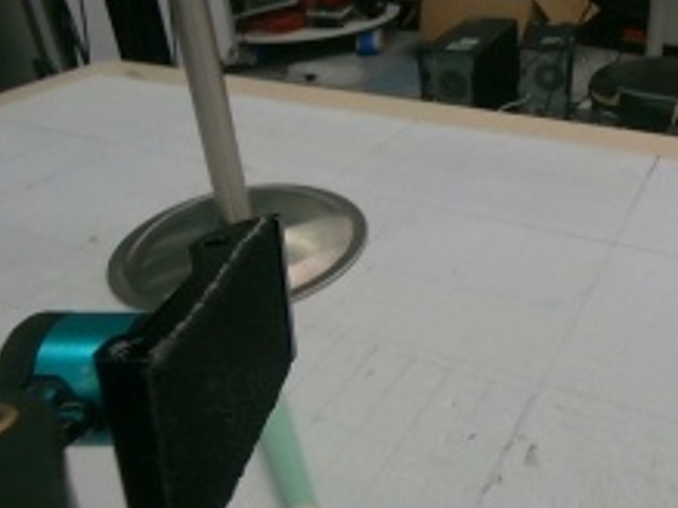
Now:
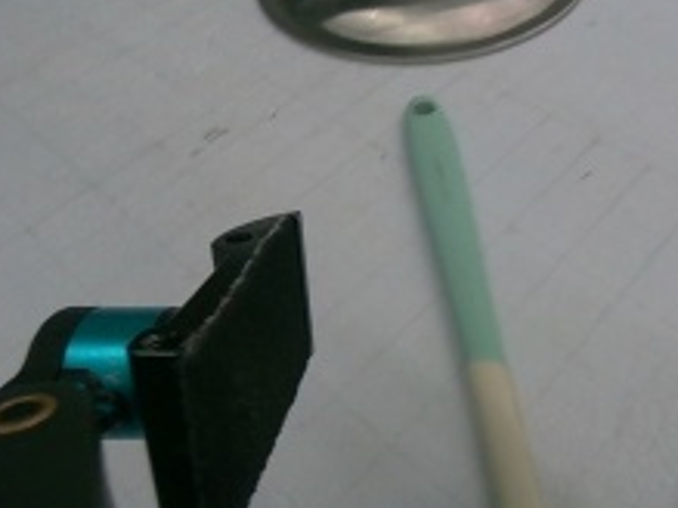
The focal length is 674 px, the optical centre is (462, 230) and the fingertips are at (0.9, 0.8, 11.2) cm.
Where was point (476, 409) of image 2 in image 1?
out of view
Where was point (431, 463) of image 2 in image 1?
out of view
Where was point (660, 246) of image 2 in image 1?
[423, 409]
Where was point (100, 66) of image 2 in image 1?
out of view
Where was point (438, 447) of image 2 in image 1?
out of view
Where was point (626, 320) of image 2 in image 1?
[402, 462]
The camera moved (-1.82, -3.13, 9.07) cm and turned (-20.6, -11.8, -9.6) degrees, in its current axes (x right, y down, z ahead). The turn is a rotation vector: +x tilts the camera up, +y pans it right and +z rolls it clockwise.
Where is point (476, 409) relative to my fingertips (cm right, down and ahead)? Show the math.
Match in image 1: out of view, so can't triangulate
Estimated depth ≈ 16.4 cm
Right of the camera = (x - centre x) * depth / focal length = (476 - 462) * 16.4 / 674 = 0.3 cm
Down from the camera = (y - centre y) * depth / focal length = (409 - 230) * 16.4 / 674 = 4.4 cm
Offset = (right, down, depth) - fingertips = (0.3, 4.4, 16.4) - (0.9, 0.8, 11.2) = (-0.6, 3.6, 5.2) cm
Would closing now pinch that exact spot? no
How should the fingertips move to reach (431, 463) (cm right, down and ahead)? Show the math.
Match in image 1: out of view, so can't triangulate
Estimated depth ≈ 15.6 cm
Right of the camera = (x - centre x) * depth / focal length = (431 - 462) * 15.6 / 674 = -0.7 cm
Down from the camera = (y - centre y) * depth / focal length = (463 - 230) * 15.6 / 674 = 5.4 cm
Offset = (right, down, depth) - fingertips = (-0.7, 5.4, 15.6) - (0.9, 0.8, 11.2) = (-1.6, 4.6, 4.4) cm
Would closing now pinch that exact spot? no
